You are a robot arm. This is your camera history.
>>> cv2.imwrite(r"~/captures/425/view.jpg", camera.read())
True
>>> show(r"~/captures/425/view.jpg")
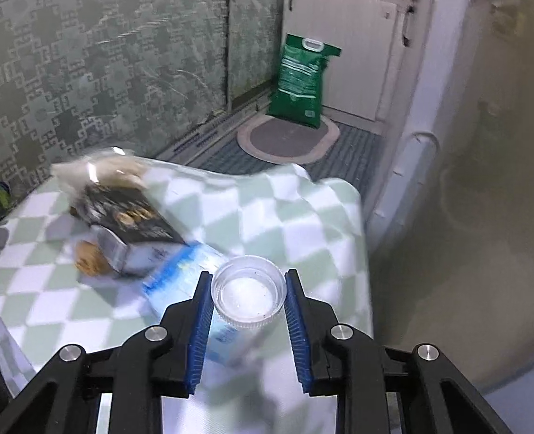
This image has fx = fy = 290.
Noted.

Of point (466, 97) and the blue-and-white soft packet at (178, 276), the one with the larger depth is point (466, 97).
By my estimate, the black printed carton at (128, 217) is 0.18 m from the camera.
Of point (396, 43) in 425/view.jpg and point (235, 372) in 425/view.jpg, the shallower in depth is point (235, 372) in 425/view.jpg.
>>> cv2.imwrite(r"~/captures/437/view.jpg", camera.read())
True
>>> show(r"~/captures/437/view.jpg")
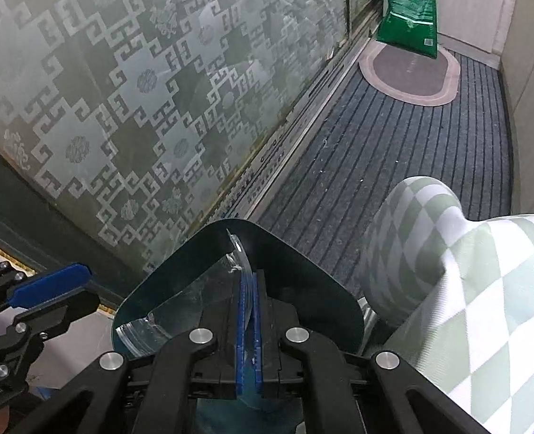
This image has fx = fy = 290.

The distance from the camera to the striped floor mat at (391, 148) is 0.72 m.
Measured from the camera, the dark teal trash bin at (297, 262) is 0.31 m away.
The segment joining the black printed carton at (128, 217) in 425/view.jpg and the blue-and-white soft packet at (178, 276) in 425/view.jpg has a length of 0.05 m.
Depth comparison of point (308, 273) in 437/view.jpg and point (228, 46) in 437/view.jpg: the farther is point (228, 46) in 437/view.jpg.
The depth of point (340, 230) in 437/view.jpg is 0.63 m.
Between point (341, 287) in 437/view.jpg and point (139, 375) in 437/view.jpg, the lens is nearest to point (139, 375) in 437/view.jpg.
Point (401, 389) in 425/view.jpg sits 0.07 m from the camera.
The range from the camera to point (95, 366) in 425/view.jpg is 0.07 m.
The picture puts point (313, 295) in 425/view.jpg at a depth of 0.17 m.
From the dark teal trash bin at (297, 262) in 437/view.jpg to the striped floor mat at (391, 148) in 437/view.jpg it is 0.55 m.
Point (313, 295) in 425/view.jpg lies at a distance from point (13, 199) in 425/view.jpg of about 0.61 m.
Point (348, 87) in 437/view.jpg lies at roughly 0.85 m from the camera.
